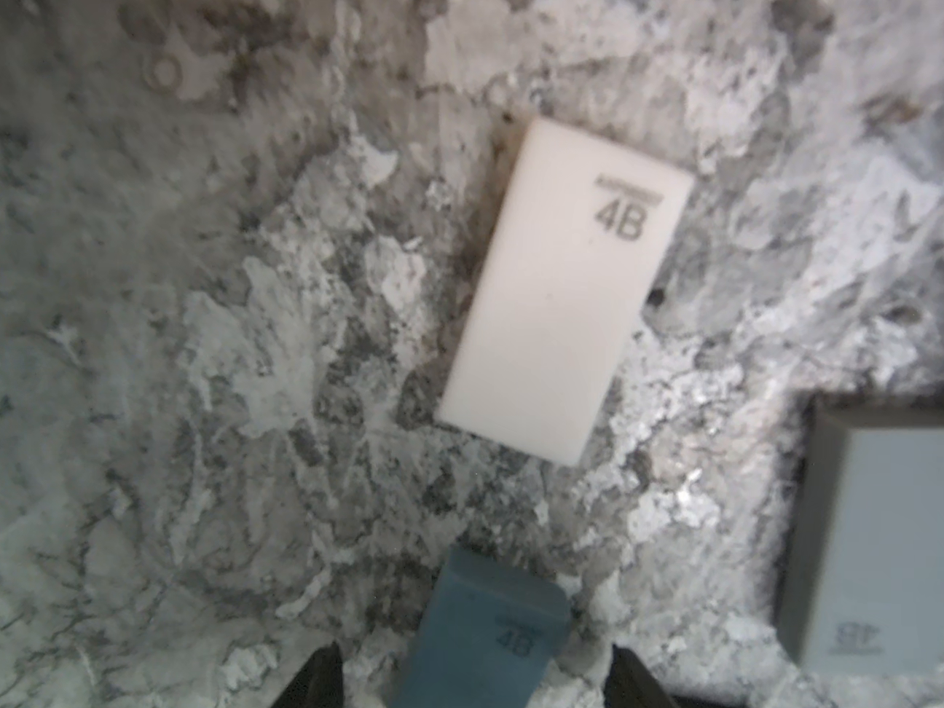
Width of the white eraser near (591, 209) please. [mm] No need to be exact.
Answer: 24mm
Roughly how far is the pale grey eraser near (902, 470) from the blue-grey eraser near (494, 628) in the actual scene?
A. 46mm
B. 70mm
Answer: B. 70mm
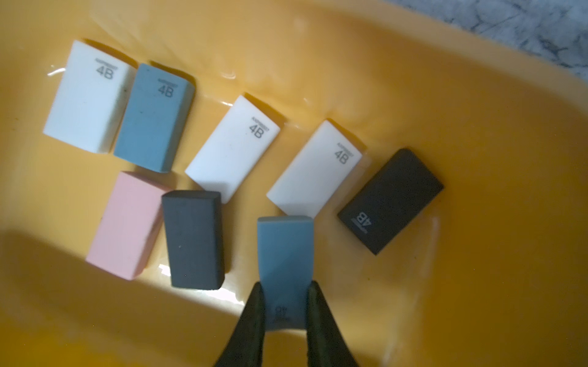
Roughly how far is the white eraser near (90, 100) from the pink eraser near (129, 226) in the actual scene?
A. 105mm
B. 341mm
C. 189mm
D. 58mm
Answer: D. 58mm
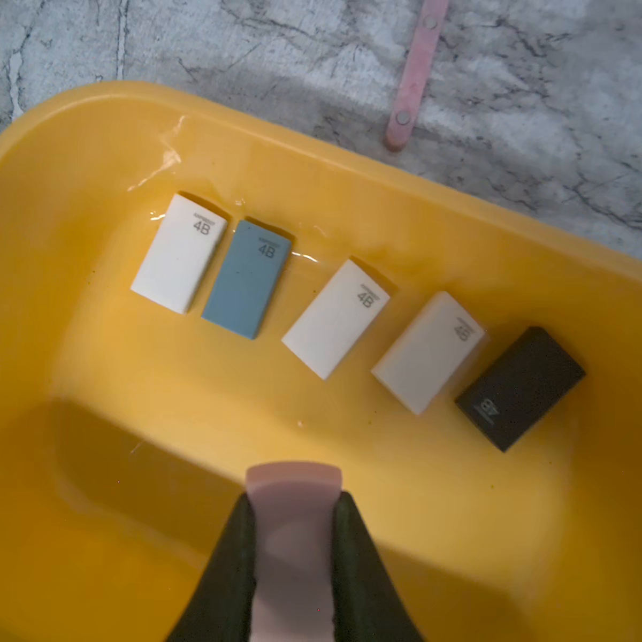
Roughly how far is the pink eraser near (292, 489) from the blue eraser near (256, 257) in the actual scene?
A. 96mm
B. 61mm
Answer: A. 96mm
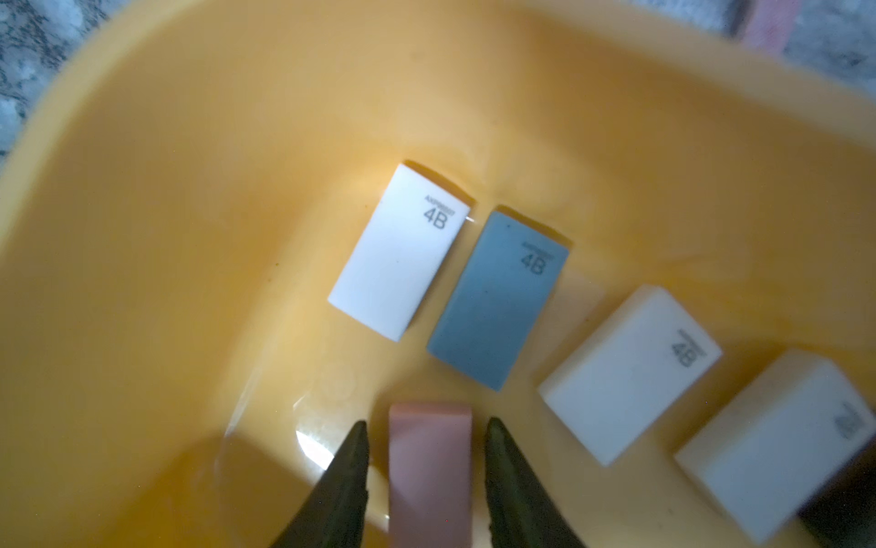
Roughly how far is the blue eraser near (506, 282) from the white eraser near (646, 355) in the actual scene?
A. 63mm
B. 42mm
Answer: B. 42mm
